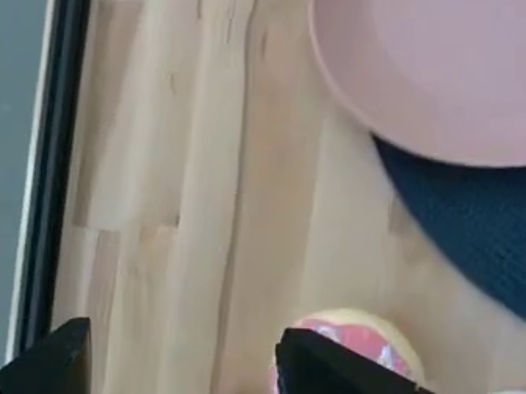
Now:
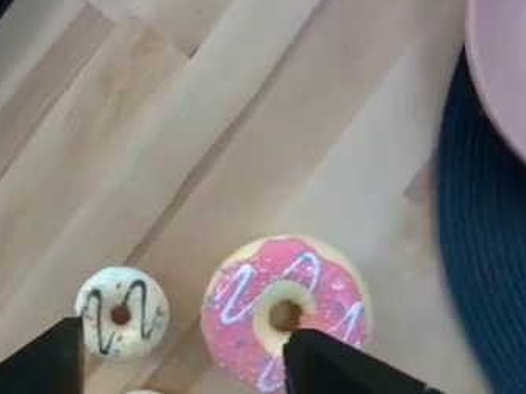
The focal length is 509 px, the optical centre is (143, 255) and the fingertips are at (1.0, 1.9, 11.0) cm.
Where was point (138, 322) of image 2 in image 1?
out of view
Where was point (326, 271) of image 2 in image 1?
[345, 334]
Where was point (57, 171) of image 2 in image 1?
[133, 350]
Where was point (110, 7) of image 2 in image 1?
[113, 223]
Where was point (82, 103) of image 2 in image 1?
[127, 295]
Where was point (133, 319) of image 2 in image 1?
out of view
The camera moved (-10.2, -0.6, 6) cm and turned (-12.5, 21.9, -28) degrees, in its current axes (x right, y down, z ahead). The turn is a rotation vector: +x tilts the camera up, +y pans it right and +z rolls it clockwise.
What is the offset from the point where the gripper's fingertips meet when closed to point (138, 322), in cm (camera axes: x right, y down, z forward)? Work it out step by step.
Match in image 1: out of view, so can't triangulate
Depth by eye ≈ 25.8 cm
Right of the camera = (x − centre x) × depth / focal length = (138 − 143) × 25.8 / 509 = -0.3 cm
Down from the camera = (y − centre y) × depth / focal length = (322 − 255) × 25.8 / 509 = 3.4 cm
Offset = (right, down, depth) − fingertips = (-0.3, 3.4, 25.8) − (1.0, 1.9, 11.0) = (-1.3, 1.5, 14.8) cm
If I closed now, would that point be between the fingertips? no
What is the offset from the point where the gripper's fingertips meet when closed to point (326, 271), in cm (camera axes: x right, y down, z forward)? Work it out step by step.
Match in image 1: (345, 334)
Lens distortion: small
With the camera's turn undone = (345, 334) rotated by (12.5, -21.9, 28) degrees = (116, 257)
Parallax in x = 116 − 326 = -210 px
Pixels from centre = 116 − 143 = -27 px
Depth = (focal length × move right − pixels from centre × move ahead) / parallax = (509 × (-10.2) − (-27) × 6) / (-210) = (-5191.8 − (-162)) / (-210) = -5029.8 / (-210) = 24.0 cm
Right of the camera = (x − centre x) × depth / focal length = (326 − 143) × 24.0 / 509 = 8.6 cm
Down from the camera = (y − centre y) × depth / focal length = (271 − 255) × 24.0 / 509 = 0.8 cm
Offset = (right, down, depth) − fingertips = (8.6, 0.8, 24.0) − (1.0, 1.9, 11.0) = (7.6, -1.1, 13.0) cm
If I closed now, would that point be between the fingertips? no
